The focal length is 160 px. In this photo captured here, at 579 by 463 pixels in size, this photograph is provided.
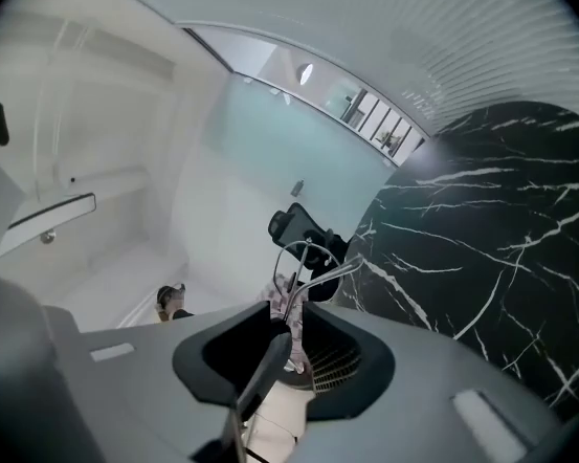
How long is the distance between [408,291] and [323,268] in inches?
46.44

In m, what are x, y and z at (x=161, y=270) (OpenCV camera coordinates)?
(-2.120, 0.676, 2.158)

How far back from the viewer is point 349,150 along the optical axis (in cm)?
149.0

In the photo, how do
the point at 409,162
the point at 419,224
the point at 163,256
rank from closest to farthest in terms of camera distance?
the point at 419,224
the point at 409,162
the point at 163,256

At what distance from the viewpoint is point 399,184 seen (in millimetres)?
505

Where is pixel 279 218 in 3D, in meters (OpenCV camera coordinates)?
(-0.105, -0.131, 1.556)

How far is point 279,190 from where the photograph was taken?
5.685 feet

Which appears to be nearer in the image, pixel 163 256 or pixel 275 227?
pixel 275 227

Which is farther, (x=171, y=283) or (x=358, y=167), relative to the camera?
(x=171, y=283)

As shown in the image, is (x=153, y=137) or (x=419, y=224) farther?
(x=153, y=137)

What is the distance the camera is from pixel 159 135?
5.437 feet

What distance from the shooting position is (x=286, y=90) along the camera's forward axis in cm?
131.6

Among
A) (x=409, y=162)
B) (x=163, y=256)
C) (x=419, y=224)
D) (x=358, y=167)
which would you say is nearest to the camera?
(x=419, y=224)

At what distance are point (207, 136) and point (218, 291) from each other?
7.958ft

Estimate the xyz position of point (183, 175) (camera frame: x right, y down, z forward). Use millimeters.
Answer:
(-1448, -757, 1830)

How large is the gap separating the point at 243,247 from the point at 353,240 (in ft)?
5.641

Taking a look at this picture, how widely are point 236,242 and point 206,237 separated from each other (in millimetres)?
481

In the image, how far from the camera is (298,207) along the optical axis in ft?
4.893

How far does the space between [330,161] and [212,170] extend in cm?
141.0

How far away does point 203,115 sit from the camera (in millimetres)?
1499

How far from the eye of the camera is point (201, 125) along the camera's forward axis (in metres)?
1.546

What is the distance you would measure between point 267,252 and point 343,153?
59.88 inches

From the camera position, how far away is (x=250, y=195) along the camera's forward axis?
1800 mm
